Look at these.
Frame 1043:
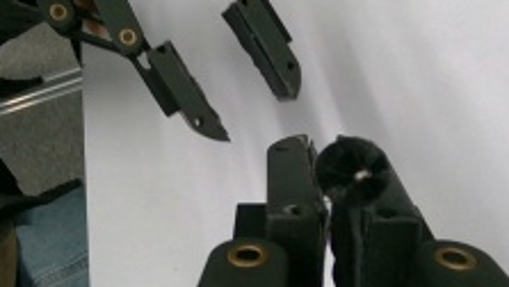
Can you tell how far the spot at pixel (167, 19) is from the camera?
Roughly 34.6cm from the viewpoint.
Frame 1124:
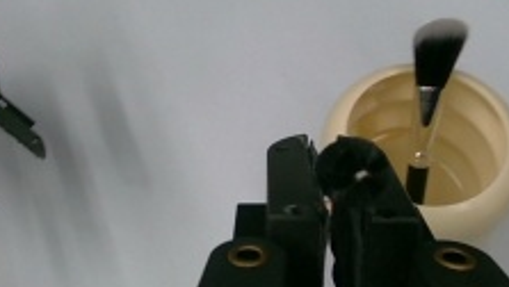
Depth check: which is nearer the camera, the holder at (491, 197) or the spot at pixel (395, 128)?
That's the holder at (491, 197).
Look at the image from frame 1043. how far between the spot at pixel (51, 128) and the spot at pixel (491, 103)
Around 114.5cm.
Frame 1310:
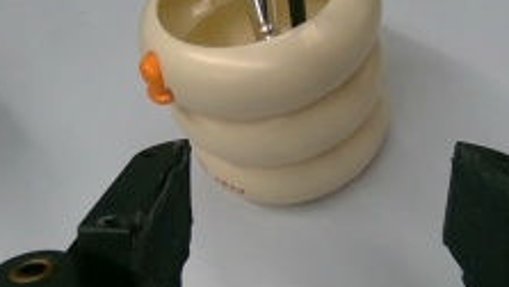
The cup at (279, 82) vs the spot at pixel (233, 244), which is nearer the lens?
The cup at (279, 82) is the nearer one.
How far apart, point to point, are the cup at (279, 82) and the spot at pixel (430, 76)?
Looks like 13.2cm.
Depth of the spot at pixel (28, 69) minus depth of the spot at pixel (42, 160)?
Close to 6.4cm.
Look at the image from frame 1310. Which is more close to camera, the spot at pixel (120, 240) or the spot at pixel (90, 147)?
That's the spot at pixel (120, 240).
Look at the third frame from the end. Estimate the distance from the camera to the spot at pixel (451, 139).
Depth: 24.5cm.
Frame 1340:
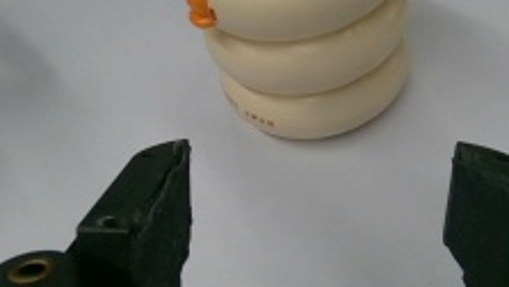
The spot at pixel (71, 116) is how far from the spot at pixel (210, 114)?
My estimate is 9.7cm.
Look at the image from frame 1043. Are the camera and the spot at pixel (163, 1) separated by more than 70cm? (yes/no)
No
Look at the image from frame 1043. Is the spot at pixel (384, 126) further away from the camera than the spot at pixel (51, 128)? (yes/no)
No
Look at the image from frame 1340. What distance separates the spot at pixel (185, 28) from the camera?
I'd say 35.5cm.
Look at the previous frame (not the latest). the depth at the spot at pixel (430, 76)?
Depth: 27.7cm.
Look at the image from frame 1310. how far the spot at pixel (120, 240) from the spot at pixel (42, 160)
Looks like 27.5cm.
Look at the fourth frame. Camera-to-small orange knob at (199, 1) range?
Its depth is about 20.6cm.
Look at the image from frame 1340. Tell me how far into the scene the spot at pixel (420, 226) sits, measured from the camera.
Depth: 21.6cm.
